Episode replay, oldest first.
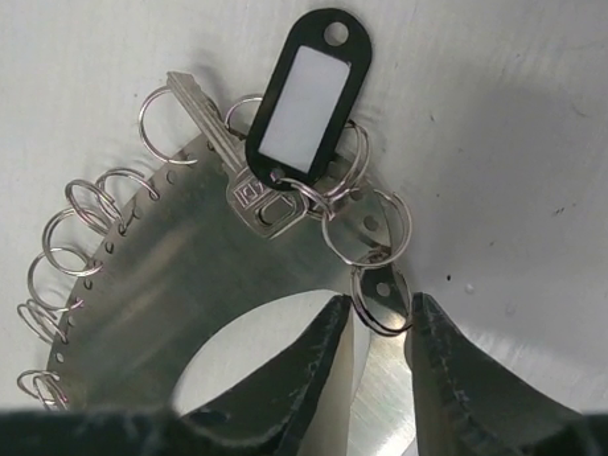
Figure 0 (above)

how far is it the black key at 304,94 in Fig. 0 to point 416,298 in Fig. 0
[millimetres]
59 mm

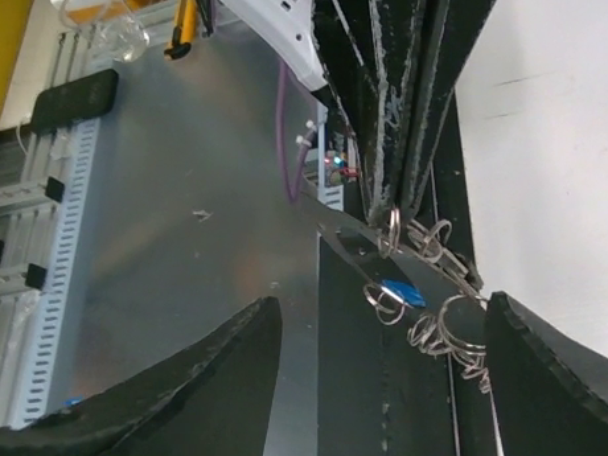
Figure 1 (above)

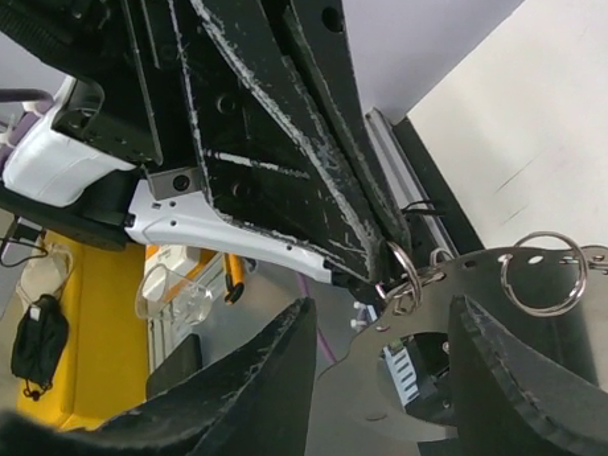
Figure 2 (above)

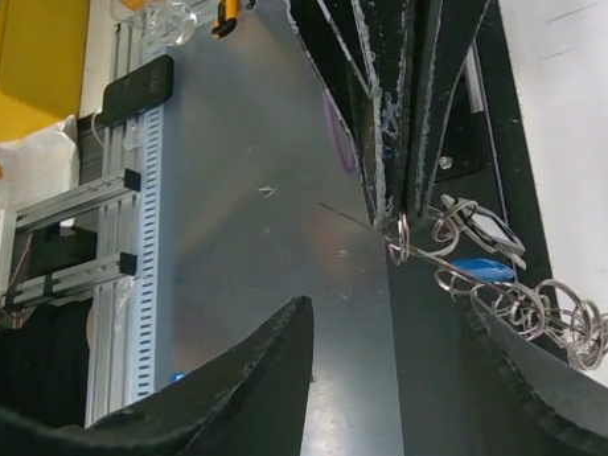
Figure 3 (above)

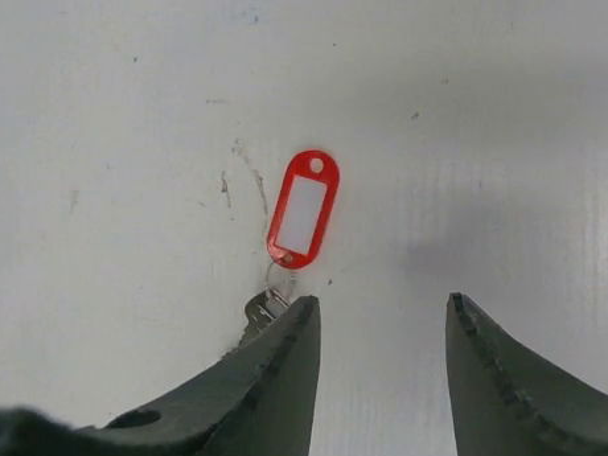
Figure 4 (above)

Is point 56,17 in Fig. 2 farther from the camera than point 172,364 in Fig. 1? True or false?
true

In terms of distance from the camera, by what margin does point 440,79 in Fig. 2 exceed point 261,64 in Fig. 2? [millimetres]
629 mm

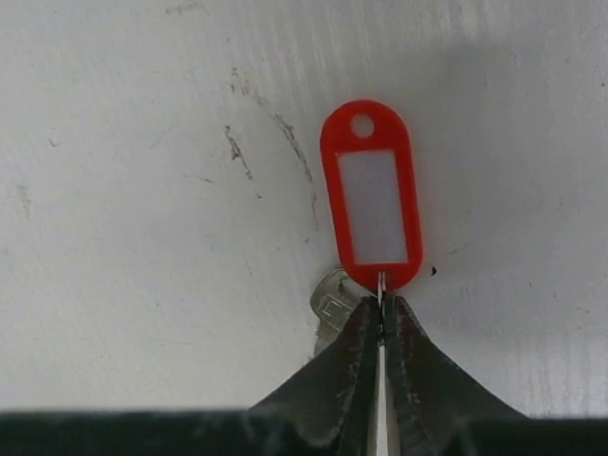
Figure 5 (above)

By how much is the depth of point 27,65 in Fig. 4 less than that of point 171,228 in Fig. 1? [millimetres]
429 mm

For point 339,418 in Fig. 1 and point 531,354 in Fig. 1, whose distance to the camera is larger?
point 339,418 in Fig. 1

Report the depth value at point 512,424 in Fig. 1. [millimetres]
110 mm

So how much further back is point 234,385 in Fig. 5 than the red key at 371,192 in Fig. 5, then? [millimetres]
48 mm

